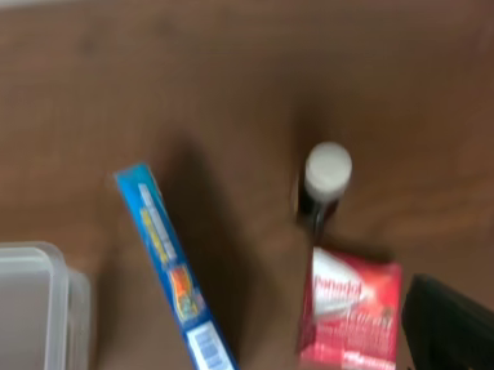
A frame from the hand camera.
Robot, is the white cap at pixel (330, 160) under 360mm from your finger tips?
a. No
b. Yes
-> b. Yes
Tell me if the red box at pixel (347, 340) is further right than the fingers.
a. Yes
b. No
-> a. Yes
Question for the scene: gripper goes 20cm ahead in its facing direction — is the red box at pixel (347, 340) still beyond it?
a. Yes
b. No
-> b. No
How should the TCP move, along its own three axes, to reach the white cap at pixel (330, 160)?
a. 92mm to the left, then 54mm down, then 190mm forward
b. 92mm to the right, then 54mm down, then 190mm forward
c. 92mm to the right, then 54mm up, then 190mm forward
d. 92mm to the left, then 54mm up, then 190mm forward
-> b. 92mm to the right, then 54mm down, then 190mm forward
